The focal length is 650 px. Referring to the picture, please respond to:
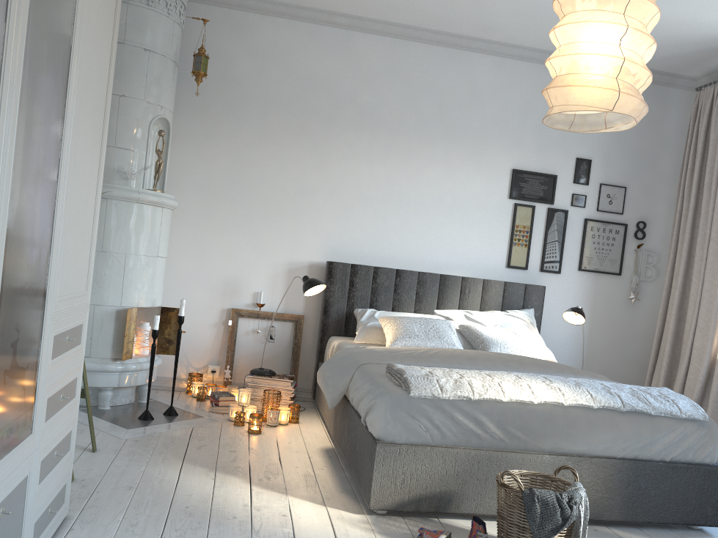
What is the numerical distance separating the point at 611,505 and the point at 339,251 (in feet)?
8.60

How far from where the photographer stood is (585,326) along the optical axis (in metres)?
5.19

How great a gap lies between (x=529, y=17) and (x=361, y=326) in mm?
2360

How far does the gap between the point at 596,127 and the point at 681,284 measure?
2973 millimetres

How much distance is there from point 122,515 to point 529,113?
160 inches

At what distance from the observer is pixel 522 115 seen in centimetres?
506

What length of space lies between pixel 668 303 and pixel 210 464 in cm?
365

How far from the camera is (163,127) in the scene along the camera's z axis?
13.7 ft

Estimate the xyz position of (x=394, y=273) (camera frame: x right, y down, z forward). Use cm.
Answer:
(26, 3, 474)

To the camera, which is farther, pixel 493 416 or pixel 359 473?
pixel 359 473

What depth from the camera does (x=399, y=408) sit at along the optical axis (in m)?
2.69

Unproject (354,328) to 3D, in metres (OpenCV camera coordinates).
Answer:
(-0.03, 0.43, 4.69)

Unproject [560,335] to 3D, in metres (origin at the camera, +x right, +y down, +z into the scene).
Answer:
(1.60, 0.53, 5.15)

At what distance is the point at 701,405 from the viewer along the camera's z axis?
14.7 ft

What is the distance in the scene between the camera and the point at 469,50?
497 cm

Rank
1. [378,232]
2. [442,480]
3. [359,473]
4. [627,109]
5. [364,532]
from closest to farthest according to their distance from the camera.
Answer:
[627,109]
[364,532]
[442,480]
[359,473]
[378,232]

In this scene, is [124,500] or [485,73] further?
[485,73]

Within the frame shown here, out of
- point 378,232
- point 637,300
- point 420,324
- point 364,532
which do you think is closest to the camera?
point 364,532

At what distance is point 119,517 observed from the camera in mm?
2382

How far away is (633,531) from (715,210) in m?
2.63

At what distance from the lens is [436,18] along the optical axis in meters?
4.60

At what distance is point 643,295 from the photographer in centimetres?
527

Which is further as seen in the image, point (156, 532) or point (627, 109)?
point (156, 532)
